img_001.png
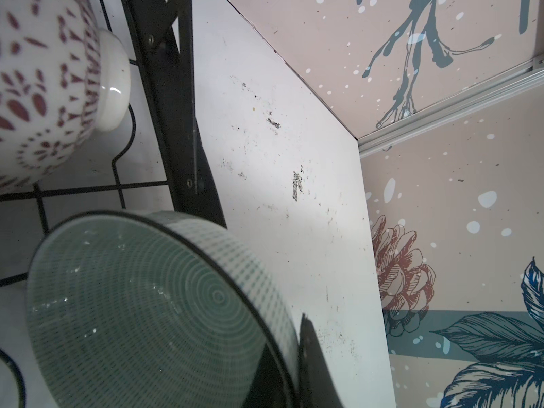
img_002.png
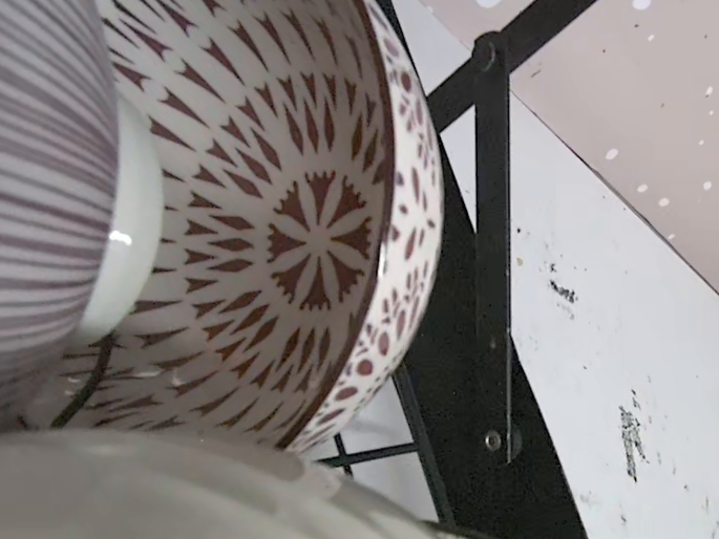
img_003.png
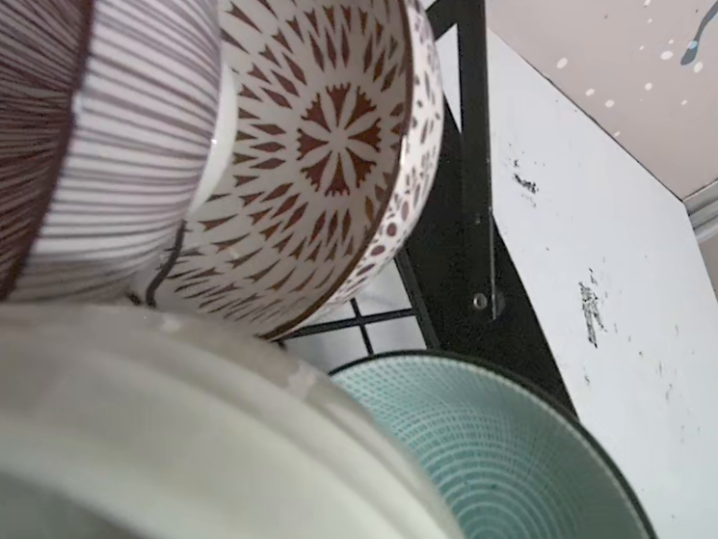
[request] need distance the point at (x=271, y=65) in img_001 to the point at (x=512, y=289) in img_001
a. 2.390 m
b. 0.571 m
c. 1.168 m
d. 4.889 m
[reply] b.
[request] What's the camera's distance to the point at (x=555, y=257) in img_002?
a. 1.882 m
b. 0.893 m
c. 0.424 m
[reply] c.
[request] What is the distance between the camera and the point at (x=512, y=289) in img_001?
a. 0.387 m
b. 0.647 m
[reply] a.
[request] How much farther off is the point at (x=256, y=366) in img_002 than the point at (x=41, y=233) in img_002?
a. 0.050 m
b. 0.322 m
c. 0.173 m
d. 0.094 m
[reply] d.
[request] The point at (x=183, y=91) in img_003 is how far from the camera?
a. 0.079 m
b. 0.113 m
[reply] b.
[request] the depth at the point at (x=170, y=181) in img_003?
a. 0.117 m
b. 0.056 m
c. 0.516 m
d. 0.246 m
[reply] a.
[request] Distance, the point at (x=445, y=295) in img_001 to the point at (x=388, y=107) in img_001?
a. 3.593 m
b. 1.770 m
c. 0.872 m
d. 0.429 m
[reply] d.
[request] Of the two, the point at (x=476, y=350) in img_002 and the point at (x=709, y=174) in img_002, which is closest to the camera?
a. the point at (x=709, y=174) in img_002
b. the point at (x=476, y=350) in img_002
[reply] b.
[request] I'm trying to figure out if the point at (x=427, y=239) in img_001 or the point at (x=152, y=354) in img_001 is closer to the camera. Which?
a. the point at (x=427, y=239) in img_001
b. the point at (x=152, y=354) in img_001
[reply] b.
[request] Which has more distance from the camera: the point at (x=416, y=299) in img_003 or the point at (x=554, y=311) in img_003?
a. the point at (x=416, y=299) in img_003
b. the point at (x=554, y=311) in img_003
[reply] b.
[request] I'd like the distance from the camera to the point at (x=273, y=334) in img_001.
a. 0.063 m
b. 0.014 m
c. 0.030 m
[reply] a.
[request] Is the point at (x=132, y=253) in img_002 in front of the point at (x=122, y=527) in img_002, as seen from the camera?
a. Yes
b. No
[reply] b.
